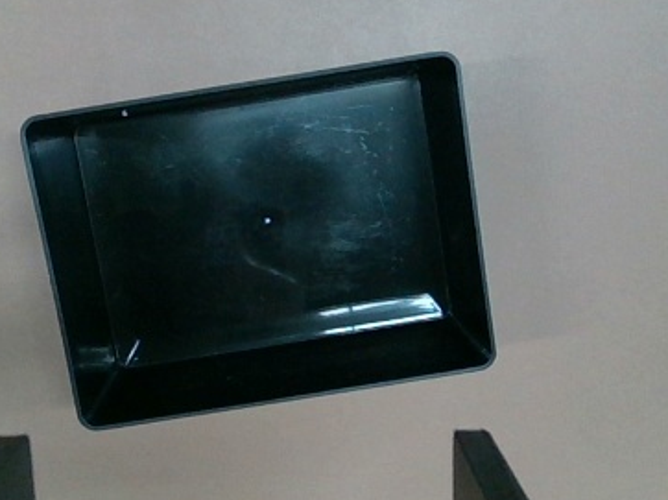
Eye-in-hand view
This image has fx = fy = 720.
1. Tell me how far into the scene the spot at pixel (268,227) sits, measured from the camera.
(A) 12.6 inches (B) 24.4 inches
B
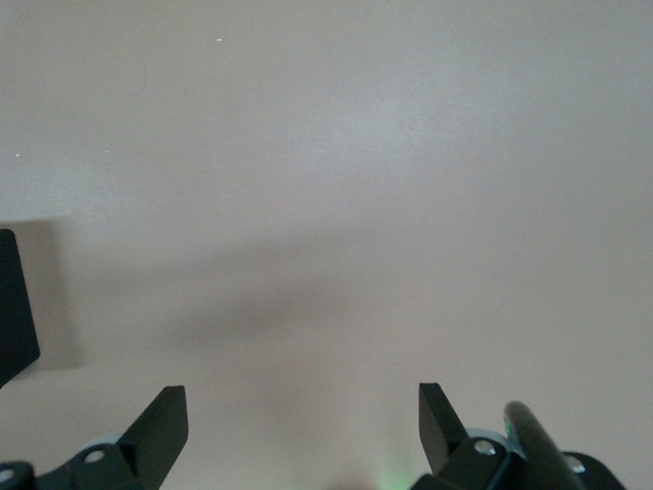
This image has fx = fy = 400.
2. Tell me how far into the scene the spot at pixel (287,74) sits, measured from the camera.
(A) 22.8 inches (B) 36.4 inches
A
